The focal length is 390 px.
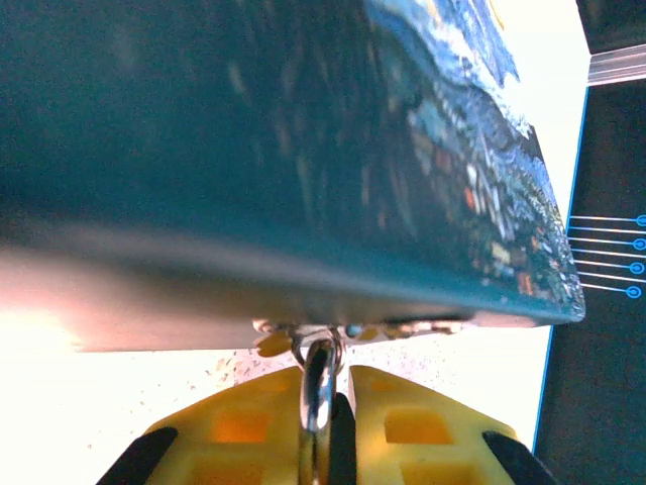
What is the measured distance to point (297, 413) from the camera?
67 millimetres

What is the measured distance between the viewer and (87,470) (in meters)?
0.124

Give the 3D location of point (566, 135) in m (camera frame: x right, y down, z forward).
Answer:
(0.350, -0.152, 0.558)

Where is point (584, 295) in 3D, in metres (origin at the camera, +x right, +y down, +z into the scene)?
(0.428, 0.087, 0.635)

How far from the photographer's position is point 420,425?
6.9cm

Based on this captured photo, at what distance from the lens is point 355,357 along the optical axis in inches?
8.90

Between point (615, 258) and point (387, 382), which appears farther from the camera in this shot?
point (615, 258)

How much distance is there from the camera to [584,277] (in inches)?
25.19

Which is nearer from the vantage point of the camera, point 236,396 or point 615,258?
point 236,396

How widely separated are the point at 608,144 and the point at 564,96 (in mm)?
202

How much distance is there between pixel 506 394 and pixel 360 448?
1.551ft

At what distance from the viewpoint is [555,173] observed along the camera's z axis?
53.0 centimetres

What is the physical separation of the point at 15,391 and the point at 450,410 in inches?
4.57

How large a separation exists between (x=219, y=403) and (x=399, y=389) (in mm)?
34

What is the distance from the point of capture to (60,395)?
0.382 ft

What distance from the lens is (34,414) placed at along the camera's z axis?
112 mm

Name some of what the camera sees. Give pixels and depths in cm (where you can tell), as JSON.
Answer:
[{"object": "painted box", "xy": [304, 152]}, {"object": "padlock", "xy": [319, 376], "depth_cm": 5.6}]

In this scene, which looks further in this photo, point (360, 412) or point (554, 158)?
point (554, 158)
